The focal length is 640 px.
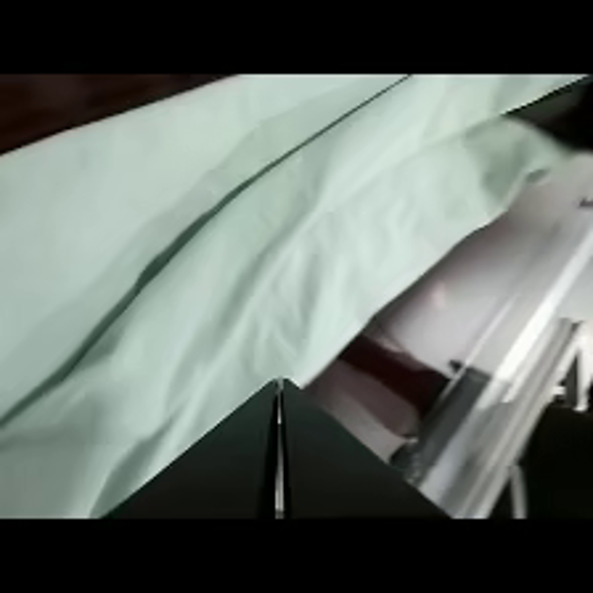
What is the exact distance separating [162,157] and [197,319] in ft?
0.247

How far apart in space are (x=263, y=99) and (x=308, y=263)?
93mm

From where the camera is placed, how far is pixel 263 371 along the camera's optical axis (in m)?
0.337

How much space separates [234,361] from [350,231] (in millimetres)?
113

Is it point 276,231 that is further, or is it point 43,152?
point 276,231

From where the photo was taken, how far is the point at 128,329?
264 millimetres

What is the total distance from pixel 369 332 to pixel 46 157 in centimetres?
25.8

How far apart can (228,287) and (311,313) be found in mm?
69

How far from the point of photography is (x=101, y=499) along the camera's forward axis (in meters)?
0.272

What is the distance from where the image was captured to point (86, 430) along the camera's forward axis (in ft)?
0.845

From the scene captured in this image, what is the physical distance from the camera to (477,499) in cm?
61.1

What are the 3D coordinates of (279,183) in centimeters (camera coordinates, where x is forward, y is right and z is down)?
(31.7, 0.1, -6.1)

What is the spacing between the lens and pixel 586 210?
2.464 ft

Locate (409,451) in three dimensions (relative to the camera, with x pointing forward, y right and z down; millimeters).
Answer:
(515, 107, 117)

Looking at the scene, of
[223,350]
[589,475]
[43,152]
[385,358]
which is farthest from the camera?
[589,475]

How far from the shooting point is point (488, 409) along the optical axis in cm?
61.9

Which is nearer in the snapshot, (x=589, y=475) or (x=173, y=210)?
(x=173, y=210)

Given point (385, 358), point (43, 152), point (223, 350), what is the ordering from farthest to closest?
1. point (385, 358)
2. point (223, 350)
3. point (43, 152)

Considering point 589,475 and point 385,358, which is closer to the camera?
point 385,358

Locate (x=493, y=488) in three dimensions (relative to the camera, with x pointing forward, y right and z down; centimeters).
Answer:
(62.4, 21.3, 17.9)

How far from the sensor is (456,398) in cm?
56.9

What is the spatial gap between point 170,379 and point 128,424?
0.028 m

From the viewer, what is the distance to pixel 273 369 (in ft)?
1.125
